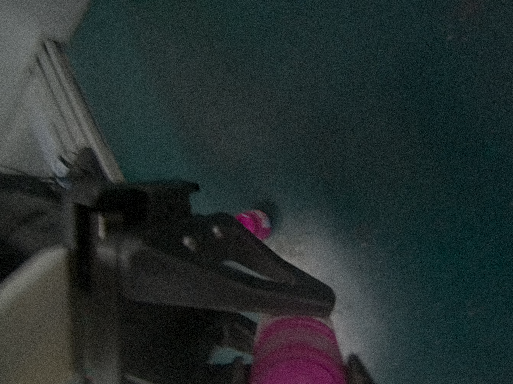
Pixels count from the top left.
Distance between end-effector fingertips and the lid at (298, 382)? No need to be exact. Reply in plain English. It's 11 mm.
